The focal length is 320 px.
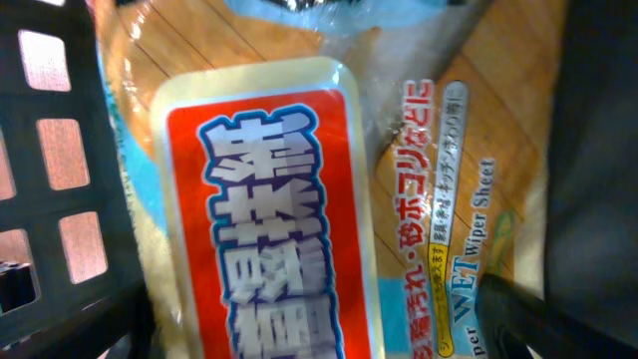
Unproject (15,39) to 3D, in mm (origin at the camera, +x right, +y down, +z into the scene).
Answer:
(-96, -44, 101)

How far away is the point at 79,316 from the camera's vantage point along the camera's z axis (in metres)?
0.069

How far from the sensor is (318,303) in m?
0.085

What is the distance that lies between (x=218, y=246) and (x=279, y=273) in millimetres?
17

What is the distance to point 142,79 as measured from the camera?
79 millimetres

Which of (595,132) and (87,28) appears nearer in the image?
(595,132)

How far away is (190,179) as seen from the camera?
0.081 m

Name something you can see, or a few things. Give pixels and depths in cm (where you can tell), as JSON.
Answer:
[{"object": "wet wiper sheet pack", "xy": [449, 199]}, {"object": "red-and-white packet", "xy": [265, 209], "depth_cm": 8.2}]

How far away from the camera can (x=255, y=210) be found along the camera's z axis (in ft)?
0.268

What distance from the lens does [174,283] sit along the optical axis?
8.5 centimetres

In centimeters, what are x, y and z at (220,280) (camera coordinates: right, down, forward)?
(-2.6, 2.6, 8.3)

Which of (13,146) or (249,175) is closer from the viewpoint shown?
(249,175)

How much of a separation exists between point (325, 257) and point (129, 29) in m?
0.074

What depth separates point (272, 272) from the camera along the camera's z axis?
3.27 inches

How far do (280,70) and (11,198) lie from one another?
98 millimetres

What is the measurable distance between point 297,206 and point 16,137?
0.095 metres

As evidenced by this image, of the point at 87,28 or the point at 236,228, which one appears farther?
the point at 87,28

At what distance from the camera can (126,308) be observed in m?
0.079
